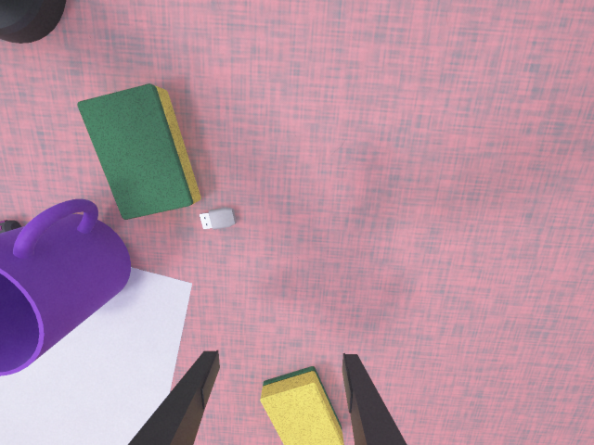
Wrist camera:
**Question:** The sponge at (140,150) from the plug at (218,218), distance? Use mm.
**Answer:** 80 millimeters

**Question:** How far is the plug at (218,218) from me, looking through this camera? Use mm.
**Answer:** 248 millimeters

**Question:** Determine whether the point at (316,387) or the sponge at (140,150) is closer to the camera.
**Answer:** The sponge at (140,150)

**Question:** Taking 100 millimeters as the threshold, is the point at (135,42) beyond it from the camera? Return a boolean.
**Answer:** True

